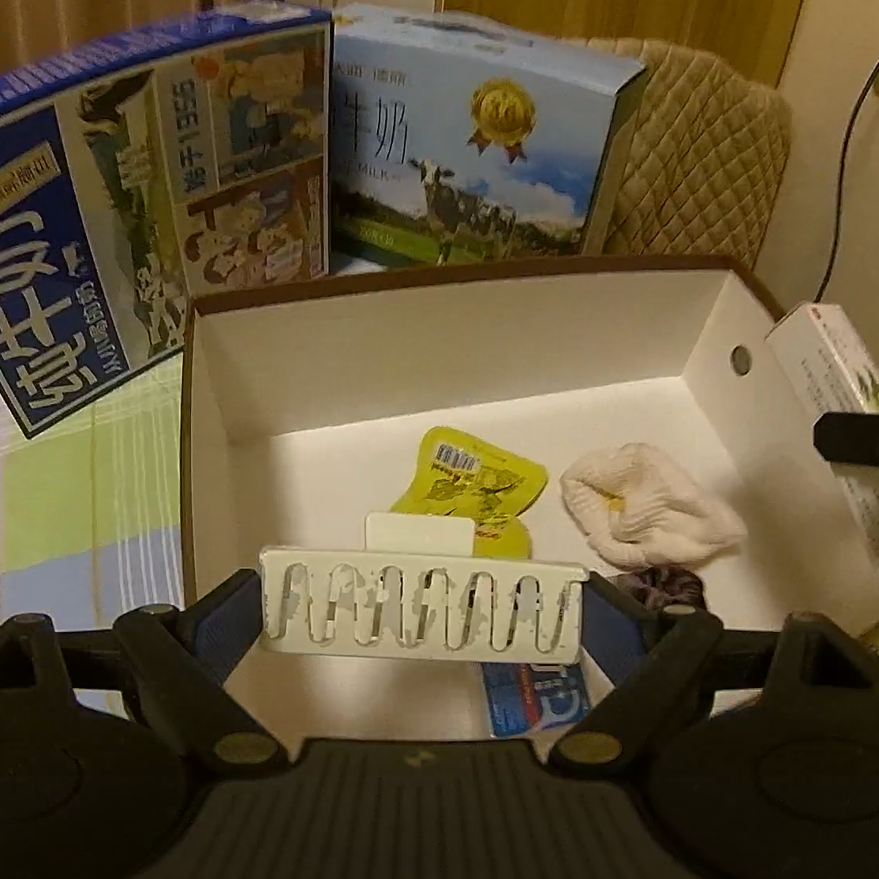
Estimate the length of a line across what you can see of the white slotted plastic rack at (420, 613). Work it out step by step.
True size ≈ 7.8 cm
Opposite edges: (262, 579), (581, 594)
Size in the image = √((581 - 262)² + (594 - 579)²) = 319 px
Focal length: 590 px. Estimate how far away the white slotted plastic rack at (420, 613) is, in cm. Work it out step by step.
Distance = focal length · true size / size in the image = 590 · 7.8 / 319 = 14.4 cm
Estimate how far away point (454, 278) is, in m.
0.311
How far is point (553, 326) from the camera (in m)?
0.356
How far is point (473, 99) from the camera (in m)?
0.351
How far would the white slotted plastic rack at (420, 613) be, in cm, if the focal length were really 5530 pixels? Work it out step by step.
Distance = focal length · true size / size in the image = 5530 · 7.8 / 319 = 135.2 cm
